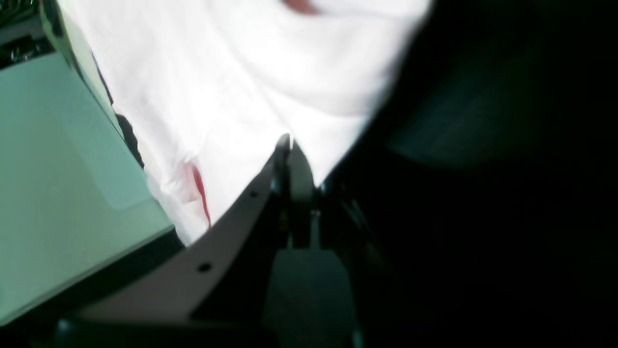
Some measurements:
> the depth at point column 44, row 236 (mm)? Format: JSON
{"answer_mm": 597}
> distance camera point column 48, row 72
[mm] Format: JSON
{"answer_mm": 742}
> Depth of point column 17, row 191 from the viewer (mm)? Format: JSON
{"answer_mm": 612}
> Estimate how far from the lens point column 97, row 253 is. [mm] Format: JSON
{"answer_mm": 621}
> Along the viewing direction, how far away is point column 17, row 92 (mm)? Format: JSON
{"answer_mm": 695}
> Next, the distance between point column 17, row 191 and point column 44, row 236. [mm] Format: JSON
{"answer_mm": 132}
